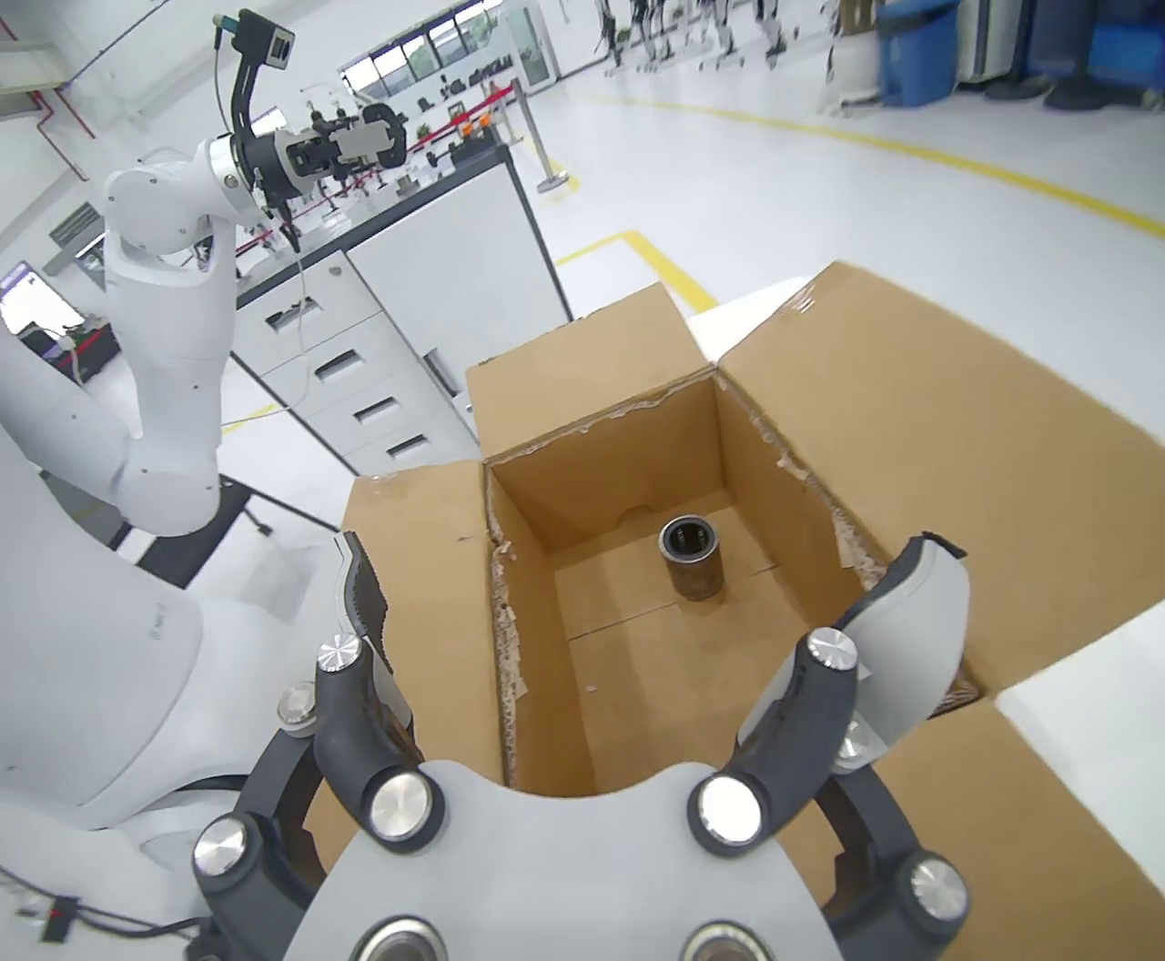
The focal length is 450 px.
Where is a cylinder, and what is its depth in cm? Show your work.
Pixel: (689, 545)
Edge pixels: (679, 517), (709, 597)
Size in the image = √((709 - 679)² + (597 - 517)²) = 85 px
Actual size ≈ 8.0 cm
Distance = focal length · actual size / size in the image = 450 · 8.0 / 85 = 42.4 cm
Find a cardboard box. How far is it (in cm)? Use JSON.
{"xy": [548, 655], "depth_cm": 37.2}
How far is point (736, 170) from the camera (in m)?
2.58
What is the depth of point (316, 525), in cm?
179.4
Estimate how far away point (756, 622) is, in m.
0.39
